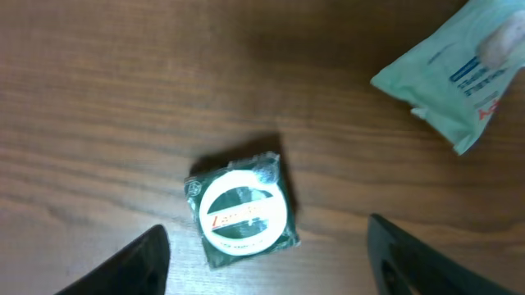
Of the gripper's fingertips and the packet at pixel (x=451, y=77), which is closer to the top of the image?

the packet at pixel (x=451, y=77)

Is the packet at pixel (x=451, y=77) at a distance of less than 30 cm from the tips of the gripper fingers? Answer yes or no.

yes

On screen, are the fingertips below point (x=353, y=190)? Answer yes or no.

yes

